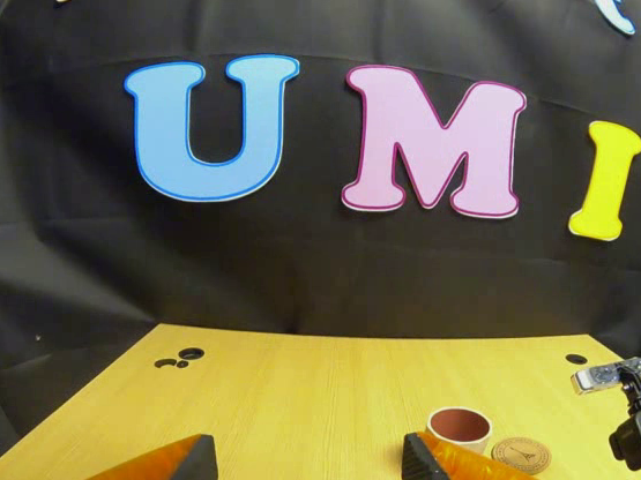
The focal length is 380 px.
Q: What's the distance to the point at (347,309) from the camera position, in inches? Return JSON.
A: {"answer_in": 29.3}
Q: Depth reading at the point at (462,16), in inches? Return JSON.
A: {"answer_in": 23.2}
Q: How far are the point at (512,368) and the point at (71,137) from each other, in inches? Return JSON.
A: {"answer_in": 40.5}
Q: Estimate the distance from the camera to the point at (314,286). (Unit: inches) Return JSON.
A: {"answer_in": 28.7}
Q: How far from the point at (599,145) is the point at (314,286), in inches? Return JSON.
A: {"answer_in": 29.2}
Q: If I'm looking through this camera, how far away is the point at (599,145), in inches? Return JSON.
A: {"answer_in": 25.1}
